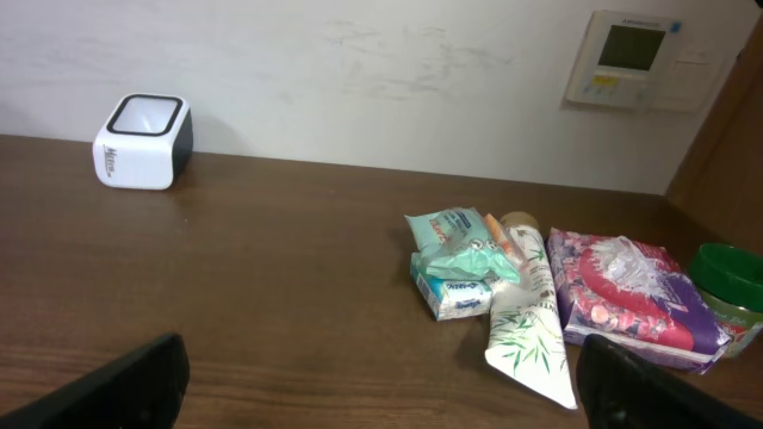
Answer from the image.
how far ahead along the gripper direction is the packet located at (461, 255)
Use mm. 221
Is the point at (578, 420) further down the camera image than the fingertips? yes
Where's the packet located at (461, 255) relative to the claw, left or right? right
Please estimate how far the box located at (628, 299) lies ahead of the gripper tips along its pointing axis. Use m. 0.187
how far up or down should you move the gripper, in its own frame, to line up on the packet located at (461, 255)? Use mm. down by 102
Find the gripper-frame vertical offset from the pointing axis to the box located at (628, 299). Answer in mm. down by 124
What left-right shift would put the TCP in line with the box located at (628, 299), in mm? right by 205
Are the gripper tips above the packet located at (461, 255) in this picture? no
